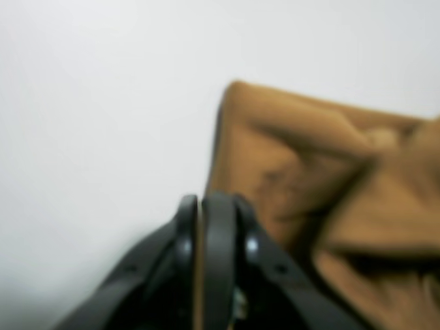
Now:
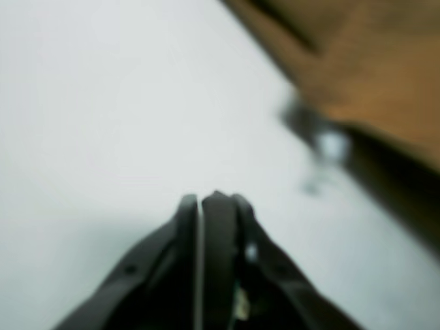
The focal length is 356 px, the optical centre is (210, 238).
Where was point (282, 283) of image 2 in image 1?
on the gripper
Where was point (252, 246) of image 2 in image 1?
on the gripper
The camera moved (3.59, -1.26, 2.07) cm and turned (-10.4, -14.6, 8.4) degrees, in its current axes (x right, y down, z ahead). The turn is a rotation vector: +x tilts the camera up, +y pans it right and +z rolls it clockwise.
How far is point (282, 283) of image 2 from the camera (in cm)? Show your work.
In image 1: it moves with the camera, so can't triangulate
Depth by eye ≈ 8.1 cm
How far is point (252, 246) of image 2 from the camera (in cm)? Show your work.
In image 1: it moves with the camera, so can't triangulate
Depth by eye ≈ 9.5 cm
